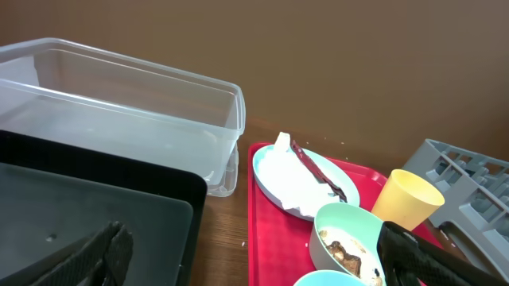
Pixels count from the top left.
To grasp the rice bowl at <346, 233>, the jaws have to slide right.
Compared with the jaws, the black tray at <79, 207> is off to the left.
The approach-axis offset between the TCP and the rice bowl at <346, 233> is 187 mm.
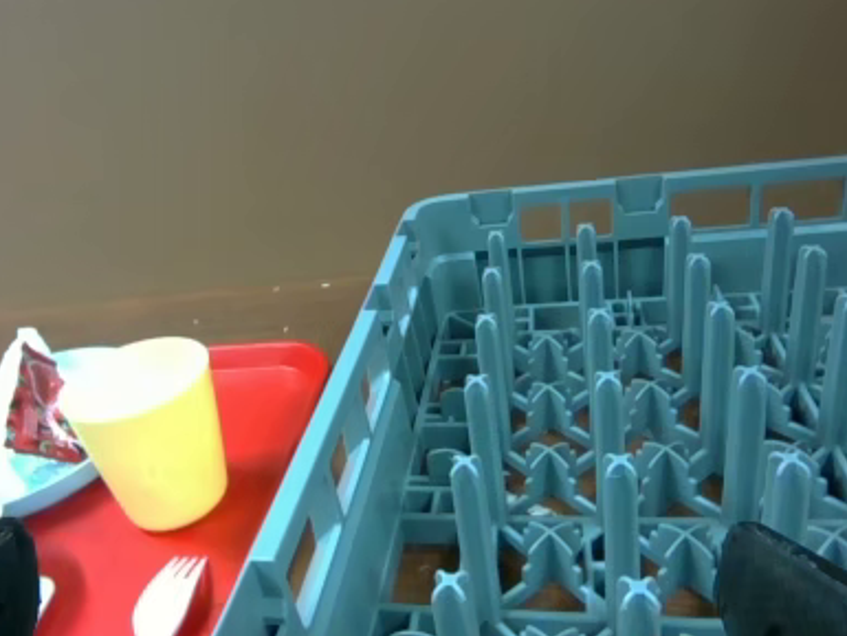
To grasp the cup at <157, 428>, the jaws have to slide left.
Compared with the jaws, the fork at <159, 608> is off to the left.
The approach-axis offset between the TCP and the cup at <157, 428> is 212 mm.
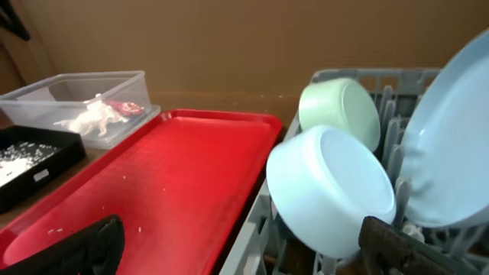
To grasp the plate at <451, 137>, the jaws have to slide right.
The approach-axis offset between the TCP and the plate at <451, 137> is 165 mm.
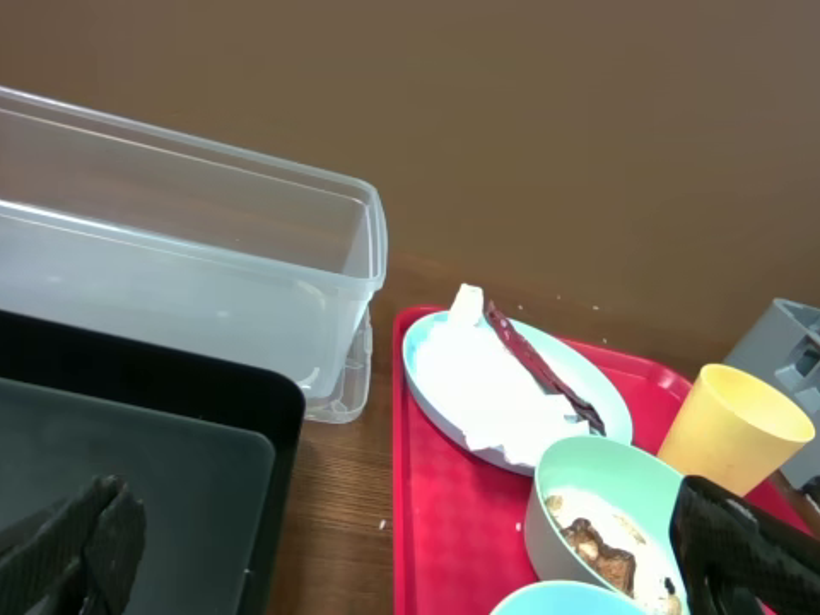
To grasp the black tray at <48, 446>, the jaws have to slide left.
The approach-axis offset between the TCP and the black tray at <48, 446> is 148 mm.
